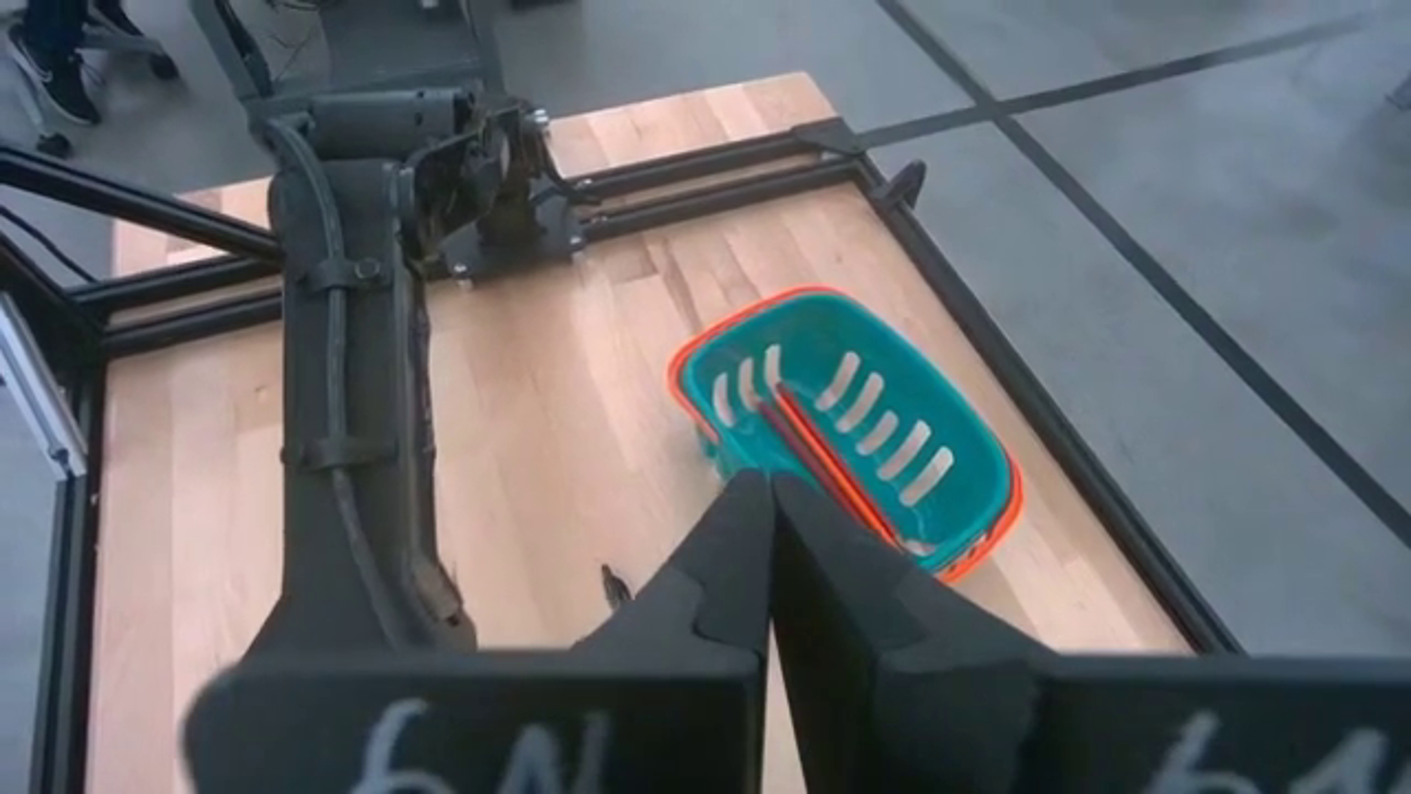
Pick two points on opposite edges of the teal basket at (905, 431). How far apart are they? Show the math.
True size ≈ 25.1 cm
Opposite edges: (688, 342), (1019, 493)
Size in pixels = √((1019 - 688)² + (493 - 342)²) = 364 px
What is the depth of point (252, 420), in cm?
57.7
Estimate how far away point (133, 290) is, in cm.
62.0
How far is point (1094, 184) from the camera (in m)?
2.11
